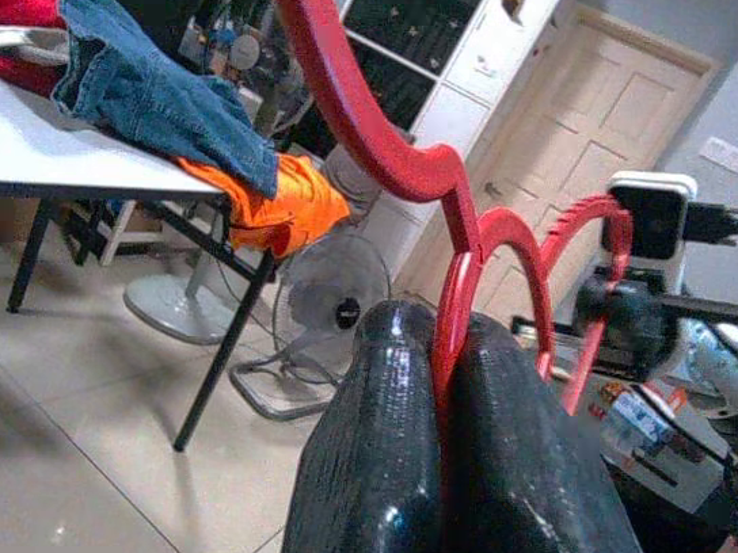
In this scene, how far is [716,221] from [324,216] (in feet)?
2.77

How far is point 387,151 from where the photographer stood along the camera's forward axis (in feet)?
0.21

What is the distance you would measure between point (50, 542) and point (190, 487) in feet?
1.01

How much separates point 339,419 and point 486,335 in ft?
0.08

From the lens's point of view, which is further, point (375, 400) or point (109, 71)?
point (109, 71)

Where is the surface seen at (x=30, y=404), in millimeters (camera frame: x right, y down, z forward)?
(-758, 287, 1256)

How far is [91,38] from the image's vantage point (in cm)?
64.8

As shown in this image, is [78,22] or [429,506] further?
[78,22]

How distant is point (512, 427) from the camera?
6.3cm

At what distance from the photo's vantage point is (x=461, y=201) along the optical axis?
82 millimetres

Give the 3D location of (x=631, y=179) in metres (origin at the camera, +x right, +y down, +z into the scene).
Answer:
(0.144, -0.053, 0.294)

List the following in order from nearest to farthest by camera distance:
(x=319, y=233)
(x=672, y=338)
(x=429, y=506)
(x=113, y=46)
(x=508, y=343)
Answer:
(x=429, y=506) → (x=508, y=343) → (x=672, y=338) → (x=113, y=46) → (x=319, y=233)

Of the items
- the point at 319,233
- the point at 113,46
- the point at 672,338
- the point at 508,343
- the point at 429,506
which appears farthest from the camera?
the point at 319,233

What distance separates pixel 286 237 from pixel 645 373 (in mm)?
774

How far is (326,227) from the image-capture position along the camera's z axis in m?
1.10

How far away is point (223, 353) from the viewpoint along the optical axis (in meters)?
1.24

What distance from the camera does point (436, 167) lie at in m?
0.07

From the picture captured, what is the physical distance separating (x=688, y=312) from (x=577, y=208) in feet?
0.42

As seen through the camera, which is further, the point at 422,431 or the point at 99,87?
the point at 99,87

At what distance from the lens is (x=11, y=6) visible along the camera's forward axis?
0.78 metres

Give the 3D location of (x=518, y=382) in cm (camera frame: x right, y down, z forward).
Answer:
(1.9, 1.4, 7.0)

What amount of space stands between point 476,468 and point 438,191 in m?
0.04

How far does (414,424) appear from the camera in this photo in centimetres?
6.3
